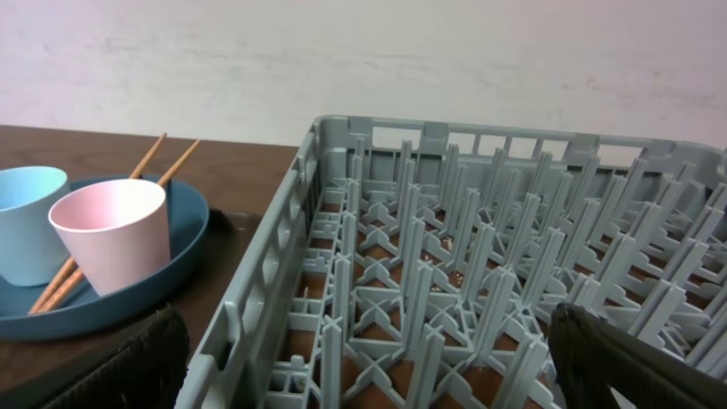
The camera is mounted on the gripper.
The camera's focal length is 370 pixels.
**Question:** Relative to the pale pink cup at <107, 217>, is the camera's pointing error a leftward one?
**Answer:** no

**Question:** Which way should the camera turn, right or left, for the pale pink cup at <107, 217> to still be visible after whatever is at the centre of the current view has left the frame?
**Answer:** left

